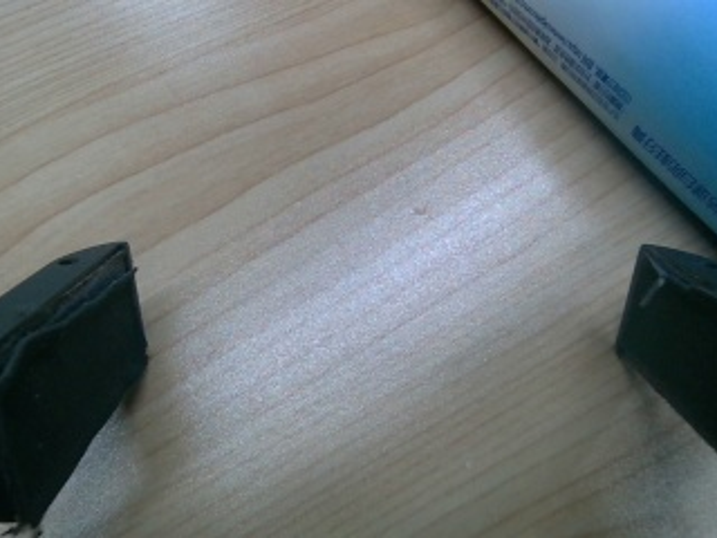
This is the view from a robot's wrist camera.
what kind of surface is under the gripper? It's a light surface with a wood-grain pattern.
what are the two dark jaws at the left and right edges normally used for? They close together to grip and hold objects.
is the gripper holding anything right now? No, the jaws are open with nothing between them.
How far back from the lens is pixel (431, 234)? No need to be exact. Tell me briefly. Pixel (431, 234) sits about 110 mm away.
Depth to pixel (213, 202), please. No need to be exact. Tell me briefly. 110 mm, roughly.
